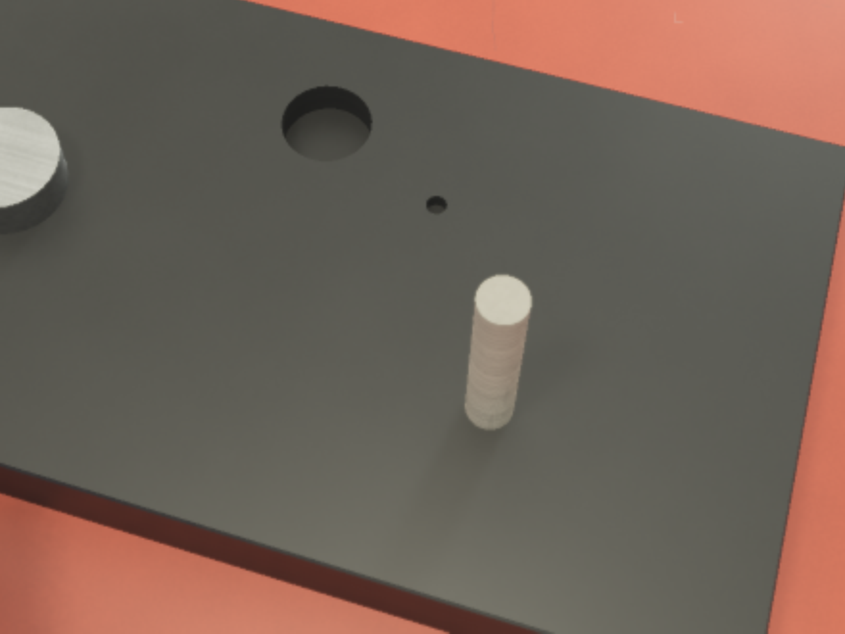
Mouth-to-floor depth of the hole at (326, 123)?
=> roughly 0.008 metres
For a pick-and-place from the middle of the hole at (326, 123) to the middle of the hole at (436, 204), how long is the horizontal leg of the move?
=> roughly 0.029 metres
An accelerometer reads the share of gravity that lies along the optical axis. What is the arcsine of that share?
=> roughly 63 degrees
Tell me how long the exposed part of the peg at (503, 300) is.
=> roughly 0.041 metres
